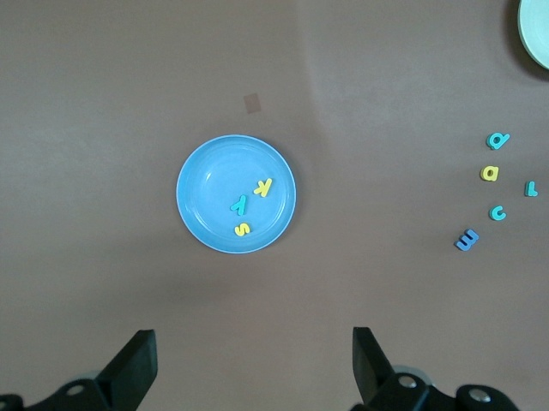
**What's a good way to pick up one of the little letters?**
Pinch it gently by its edges.

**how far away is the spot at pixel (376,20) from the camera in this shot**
approximately 0.531 m

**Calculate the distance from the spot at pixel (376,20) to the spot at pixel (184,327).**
approximately 0.621 m

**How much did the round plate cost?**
The photo can't tell me that.

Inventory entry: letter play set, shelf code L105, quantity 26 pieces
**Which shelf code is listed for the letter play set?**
The listed shelf code is L105.

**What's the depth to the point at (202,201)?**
approximately 0.571 m

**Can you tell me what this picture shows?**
A blue plate holding a few small colourful letters sits on a plain greyish-brown surface, with more letters to the right, part of a pale dish in the top corner and two black gripper fingers at the bottom.

